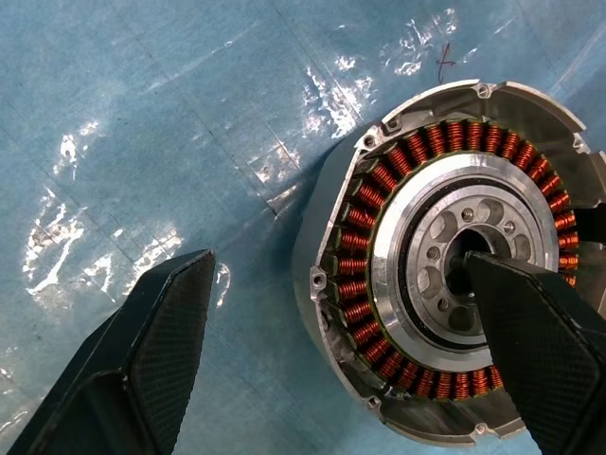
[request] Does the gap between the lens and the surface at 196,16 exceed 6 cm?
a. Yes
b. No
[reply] a
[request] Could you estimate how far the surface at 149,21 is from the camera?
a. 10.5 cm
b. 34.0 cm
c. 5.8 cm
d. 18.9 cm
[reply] a
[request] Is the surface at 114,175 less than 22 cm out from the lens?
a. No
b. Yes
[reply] b
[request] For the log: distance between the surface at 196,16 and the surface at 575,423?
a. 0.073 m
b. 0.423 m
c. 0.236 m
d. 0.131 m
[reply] d
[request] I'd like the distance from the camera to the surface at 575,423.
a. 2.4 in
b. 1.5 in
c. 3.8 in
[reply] a
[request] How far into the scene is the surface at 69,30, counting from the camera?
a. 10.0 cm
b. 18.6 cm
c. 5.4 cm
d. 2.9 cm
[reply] a
